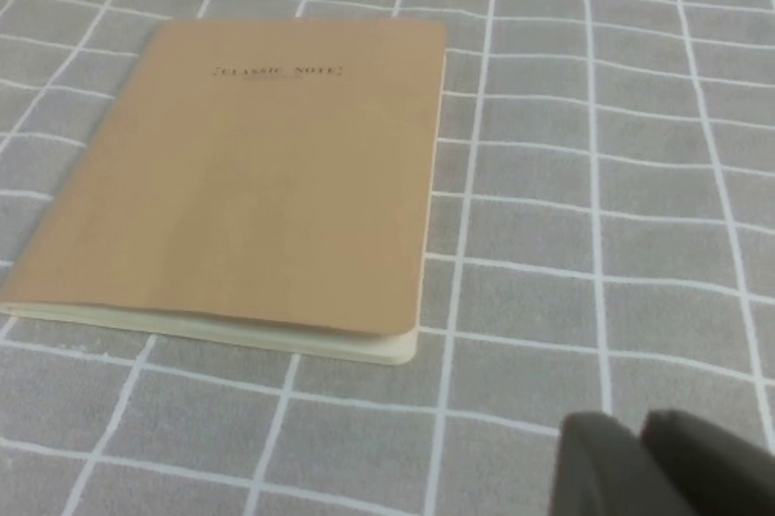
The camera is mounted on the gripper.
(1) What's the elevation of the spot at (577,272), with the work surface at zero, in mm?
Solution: 0
